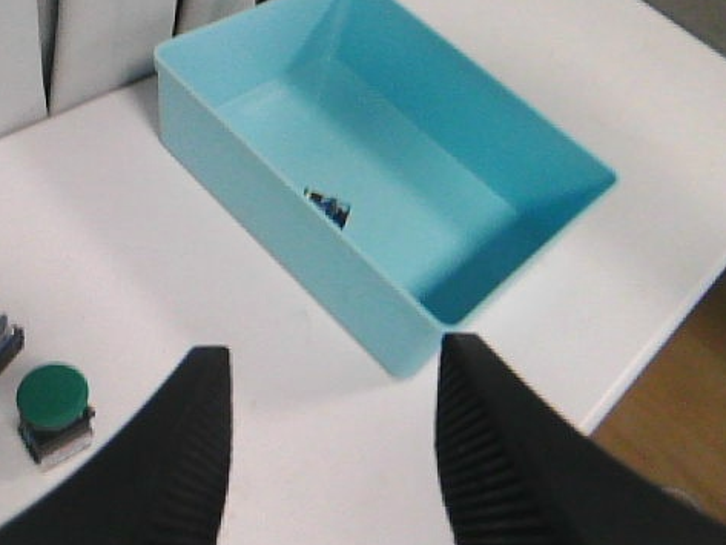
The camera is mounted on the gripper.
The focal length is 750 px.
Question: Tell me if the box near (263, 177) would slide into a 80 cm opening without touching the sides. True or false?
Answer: True.

